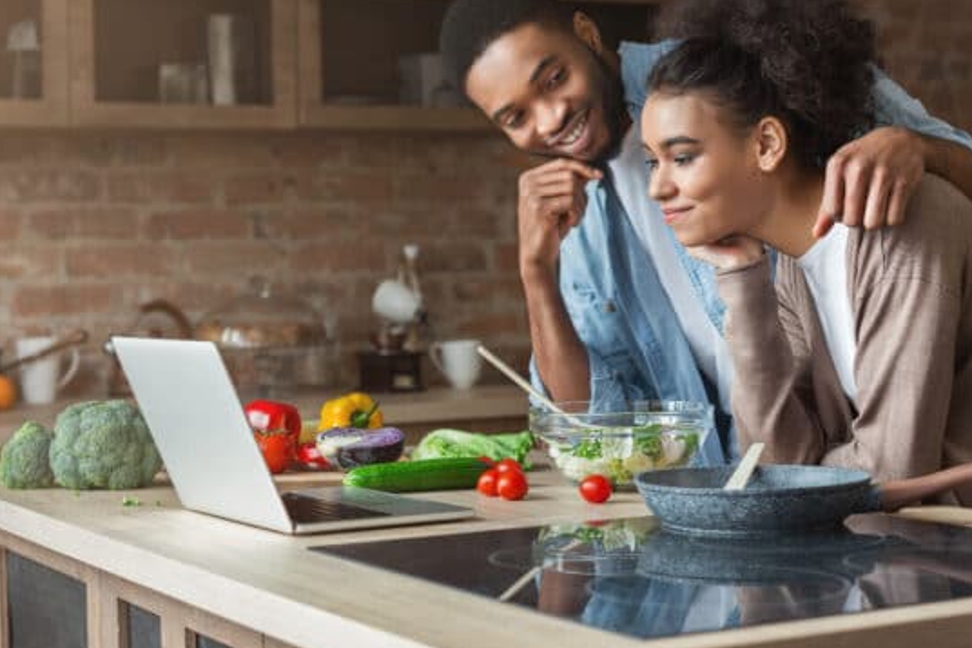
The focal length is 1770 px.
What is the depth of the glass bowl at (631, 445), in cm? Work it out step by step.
Opposite edges: (531, 431), (711, 427)
Actual span ≈ 23.6 cm
Apparent span = √((711 − 531)² + (431 − 427)²) = 180 px
Depth = focal length × actual span ÷ apparent span = 1770 × 23.6 ÷ 180 = 232.1 cm
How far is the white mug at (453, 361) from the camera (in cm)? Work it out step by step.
Opposite edges: (432, 361), (482, 361)
Actual span ≈ 13.1 cm
Apparent span = 482 − 432 = 50 px
Depth = focal length × actual span ÷ apparent span = 1770 × 13.1 ÷ 50 = 463.7 cm
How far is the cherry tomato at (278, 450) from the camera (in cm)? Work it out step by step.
Opposite edges: (255, 441), (297, 441)
Actual span ≈ 6.2 cm
Apparent span = 297 − 255 = 42 px
Depth = focal length × actual span ÷ apparent span = 1770 × 6.2 ÷ 42 = 261.3 cm
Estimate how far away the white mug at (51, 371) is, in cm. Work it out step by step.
Opposite edges: (46, 335), (46, 406)
Actual span ≈ 17.2 cm
Apparent span = 406 − 335 = 71 px
Depth = focal length × actual span ÷ apparent span = 1770 × 17.2 ÷ 71 = 428.8 cm
